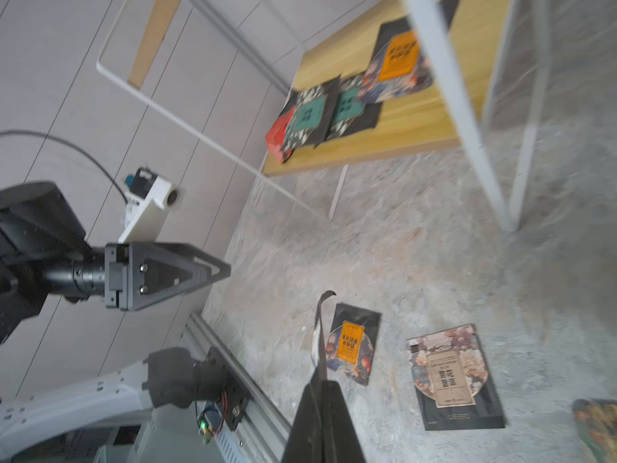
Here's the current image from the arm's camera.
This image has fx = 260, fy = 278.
The camera's distance to the spot at (314, 390) comes out to 8.2 cm.
The z-distance from the camera to the spot at (341, 140) is 28.1 cm.
Of the two, the spot at (230, 423) and the spot at (370, 399), the farther is the spot at (230, 423).
Of the spot at (564, 421) and the spot at (172, 147), nearest the camera position is the spot at (564, 421).
Seen from the camera, the spot at (419, 200) lies at a depth of 37.4 cm.
